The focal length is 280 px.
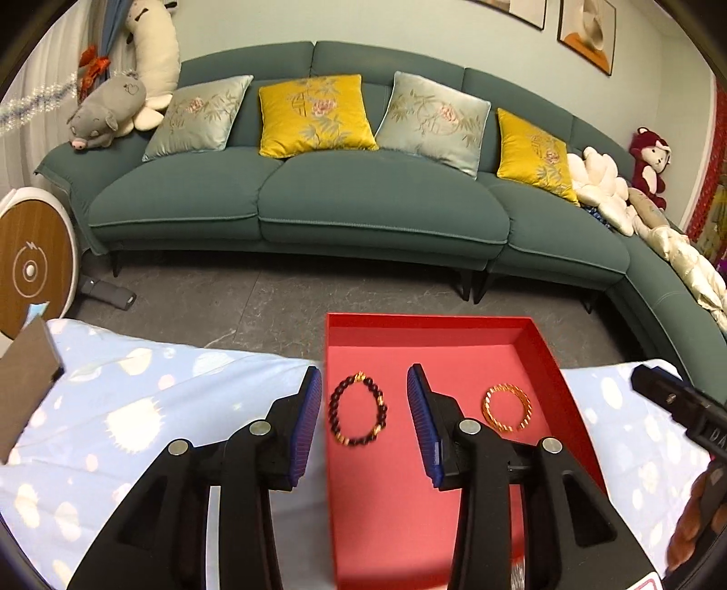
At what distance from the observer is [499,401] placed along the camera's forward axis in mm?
263

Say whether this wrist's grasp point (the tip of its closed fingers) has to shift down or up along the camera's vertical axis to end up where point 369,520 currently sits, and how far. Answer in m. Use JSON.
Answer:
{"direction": "down", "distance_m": 0.131}

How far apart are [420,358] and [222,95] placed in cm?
118.0

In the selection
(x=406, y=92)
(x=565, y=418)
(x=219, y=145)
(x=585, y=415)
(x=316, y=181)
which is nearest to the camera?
(x=565, y=418)

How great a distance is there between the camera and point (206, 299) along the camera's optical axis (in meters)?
0.837

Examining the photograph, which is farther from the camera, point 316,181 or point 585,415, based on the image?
point 316,181

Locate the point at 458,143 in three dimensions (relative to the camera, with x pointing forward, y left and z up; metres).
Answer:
(0.888, -0.348, 0.606)

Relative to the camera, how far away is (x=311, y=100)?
0.818 meters

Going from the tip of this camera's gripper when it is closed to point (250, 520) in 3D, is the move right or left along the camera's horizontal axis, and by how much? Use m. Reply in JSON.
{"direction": "left", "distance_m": 0.025}

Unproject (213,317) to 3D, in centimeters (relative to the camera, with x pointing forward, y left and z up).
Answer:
(78.7, 47.3, -4.0)

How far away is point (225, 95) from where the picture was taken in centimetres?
77.4

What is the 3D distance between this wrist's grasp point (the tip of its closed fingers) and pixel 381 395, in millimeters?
131

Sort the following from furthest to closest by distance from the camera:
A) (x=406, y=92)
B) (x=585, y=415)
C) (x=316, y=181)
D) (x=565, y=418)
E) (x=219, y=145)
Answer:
1. (x=406, y=92)
2. (x=219, y=145)
3. (x=316, y=181)
4. (x=585, y=415)
5. (x=565, y=418)

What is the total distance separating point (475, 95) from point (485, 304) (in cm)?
98.2

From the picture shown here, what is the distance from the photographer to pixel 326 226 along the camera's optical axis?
68.5cm

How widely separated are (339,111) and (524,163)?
2.480 ft

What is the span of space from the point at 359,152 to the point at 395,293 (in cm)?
51.4

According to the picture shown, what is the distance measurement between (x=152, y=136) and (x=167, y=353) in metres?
1.140

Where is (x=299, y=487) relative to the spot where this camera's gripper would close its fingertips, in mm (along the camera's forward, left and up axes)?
(53, 51, -108)

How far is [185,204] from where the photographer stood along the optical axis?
624 millimetres

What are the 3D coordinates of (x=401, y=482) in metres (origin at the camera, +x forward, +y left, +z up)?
(0.197, -0.030, -0.146)

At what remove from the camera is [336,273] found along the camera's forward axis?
1011 mm

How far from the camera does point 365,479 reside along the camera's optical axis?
0.196m

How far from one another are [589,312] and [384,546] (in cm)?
142.3

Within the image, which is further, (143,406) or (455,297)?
(455,297)

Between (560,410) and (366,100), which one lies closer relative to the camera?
(560,410)

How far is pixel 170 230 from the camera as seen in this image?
65.1 centimetres
